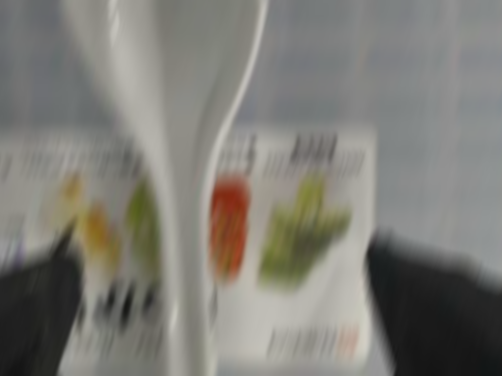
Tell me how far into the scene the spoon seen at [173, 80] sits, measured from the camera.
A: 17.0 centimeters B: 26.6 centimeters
A
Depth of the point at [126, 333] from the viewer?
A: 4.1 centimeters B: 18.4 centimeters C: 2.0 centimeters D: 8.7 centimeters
B
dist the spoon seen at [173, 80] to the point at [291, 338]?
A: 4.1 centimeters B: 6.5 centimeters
B
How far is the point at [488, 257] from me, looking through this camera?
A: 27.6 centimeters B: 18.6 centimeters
B
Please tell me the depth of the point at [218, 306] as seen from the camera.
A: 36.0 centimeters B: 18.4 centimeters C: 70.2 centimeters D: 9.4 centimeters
B
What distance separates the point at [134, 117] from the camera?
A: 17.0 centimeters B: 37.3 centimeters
A
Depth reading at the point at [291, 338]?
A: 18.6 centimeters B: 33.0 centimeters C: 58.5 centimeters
A
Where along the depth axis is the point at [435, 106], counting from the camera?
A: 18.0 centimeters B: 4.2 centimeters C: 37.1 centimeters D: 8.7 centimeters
A
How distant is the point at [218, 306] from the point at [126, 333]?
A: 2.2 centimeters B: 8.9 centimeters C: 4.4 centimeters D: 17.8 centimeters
A
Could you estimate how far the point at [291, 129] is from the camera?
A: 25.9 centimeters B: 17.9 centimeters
B
